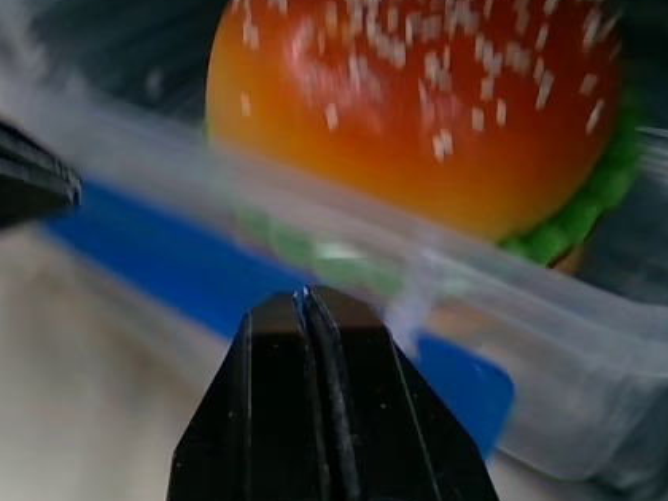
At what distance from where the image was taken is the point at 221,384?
0.071 meters

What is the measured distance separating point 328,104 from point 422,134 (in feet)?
0.067

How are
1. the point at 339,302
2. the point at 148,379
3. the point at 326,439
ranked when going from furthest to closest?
the point at 148,379 > the point at 339,302 > the point at 326,439

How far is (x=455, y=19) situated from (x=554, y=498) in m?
0.099

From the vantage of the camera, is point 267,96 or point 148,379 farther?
point 148,379

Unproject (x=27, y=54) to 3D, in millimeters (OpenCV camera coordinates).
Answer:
(-102, -65, 203)

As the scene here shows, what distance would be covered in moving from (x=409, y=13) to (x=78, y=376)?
0.154 m

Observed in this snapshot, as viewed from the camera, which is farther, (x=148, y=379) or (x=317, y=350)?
(x=148, y=379)

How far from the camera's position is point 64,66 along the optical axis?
214 mm

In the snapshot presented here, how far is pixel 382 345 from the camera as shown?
0.250 feet

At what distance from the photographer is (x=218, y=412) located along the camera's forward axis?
6.7 centimetres

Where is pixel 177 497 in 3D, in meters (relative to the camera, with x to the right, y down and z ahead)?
(-0.015, 0.024, 0.059)

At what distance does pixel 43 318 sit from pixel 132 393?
0.056 m

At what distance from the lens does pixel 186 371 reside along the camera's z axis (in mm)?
204

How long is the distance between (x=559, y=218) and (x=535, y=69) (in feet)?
0.104

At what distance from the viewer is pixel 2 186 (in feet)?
0.366

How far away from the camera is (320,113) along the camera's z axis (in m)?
0.133

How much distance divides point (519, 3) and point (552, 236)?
4.8 cm

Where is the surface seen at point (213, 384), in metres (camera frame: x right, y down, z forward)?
(-0.014, 0.016, 0.072)

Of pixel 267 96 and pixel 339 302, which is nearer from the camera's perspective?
pixel 339 302

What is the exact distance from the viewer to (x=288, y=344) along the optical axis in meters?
0.075

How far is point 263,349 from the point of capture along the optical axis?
0.242 feet

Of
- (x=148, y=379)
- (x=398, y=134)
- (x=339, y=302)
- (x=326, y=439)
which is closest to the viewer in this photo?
(x=326, y=439)
